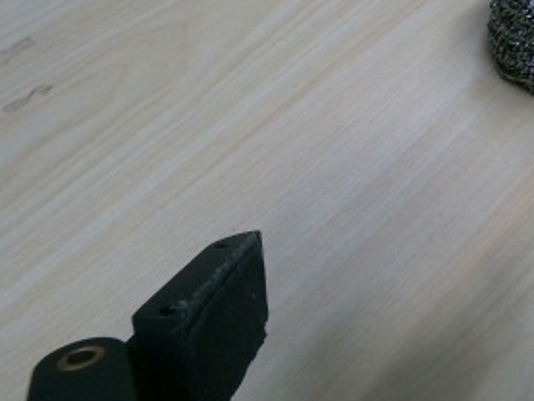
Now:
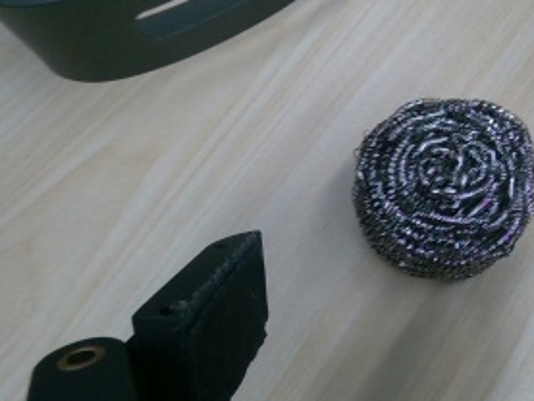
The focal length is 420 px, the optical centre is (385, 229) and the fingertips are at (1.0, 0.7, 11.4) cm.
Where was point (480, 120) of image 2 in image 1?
out of view
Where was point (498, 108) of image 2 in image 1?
out of view
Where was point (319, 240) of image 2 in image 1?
[444, 57]
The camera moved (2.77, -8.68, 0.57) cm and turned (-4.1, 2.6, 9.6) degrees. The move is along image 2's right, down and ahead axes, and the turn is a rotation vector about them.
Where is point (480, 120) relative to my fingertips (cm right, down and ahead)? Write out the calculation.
Same point in image 1: out of view, so can't triangulate
Depth ≈ 12.8 cm
Right of the camera = (x - centre x) · depth / focal length = (480 - 385) · 12.8 / 420 = 2.9 cm
Down from the camera = (y - centre y) · depth / focal length = (120 - 229) · 12.8 / 420 = -3.3 cm
From the fingertips = (right, down, depth) - fingertips = (2.9, -3.3, 12.8) - (1.0, 0.7, 11.4) = (1.9, -4.0, 1.4) cm
Between the fingers? no
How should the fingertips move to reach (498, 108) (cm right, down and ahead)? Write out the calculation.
Same point in image 1: out of view, so can't triangulate
Depth ≈ 13.0 cm
Right of the camera = (x - centre x) · depth / focal length = (498 - 385) · 13.0 / 420 = 3.5 cm
Down from the camera = (y - centre y) · depth / focal length = (108 - 229) · 13.0 / 420 = -3.7 cm
From the fingertips = (right, down, depth) - fingertips = (3.5, -3.7, 13.0) - (1.0, 0.7, 11.4) = (2.5, -4.4, 1.6) cm
Between the fingers? no
